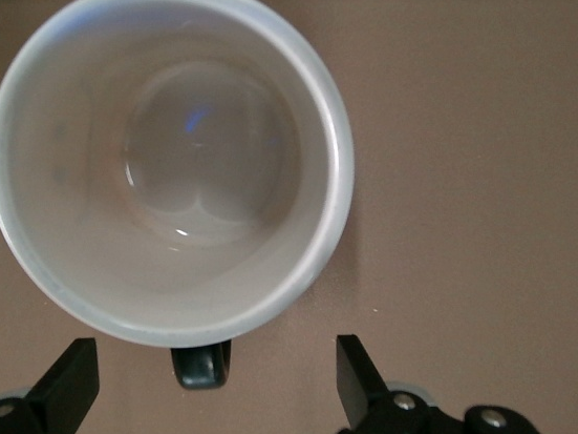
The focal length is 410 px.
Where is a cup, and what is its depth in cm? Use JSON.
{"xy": [171, 152], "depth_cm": 19.1}
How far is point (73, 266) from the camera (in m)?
0.12
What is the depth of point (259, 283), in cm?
12.2
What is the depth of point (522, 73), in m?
0.18
